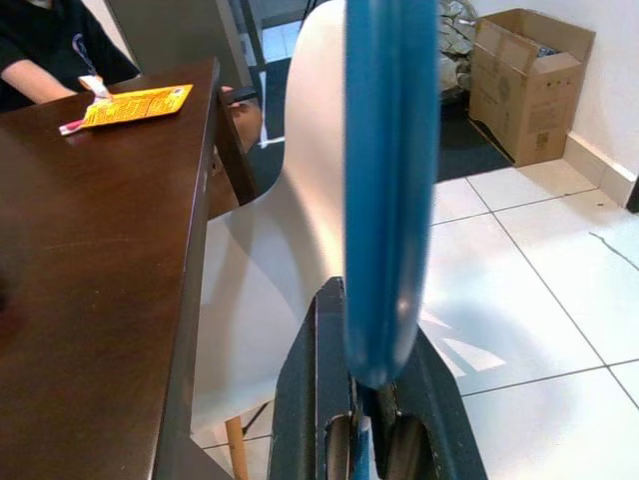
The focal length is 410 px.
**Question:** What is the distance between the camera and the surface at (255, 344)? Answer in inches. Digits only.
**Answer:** 22.5

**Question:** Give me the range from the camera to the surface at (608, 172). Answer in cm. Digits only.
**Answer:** 121.6

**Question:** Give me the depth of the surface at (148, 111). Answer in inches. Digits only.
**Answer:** 22.7

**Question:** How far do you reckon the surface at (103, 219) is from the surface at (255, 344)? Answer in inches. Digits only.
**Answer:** 10.9

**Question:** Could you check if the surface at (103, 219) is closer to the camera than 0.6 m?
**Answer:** Yes.

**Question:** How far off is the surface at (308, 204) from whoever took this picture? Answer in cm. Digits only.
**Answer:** 69.3

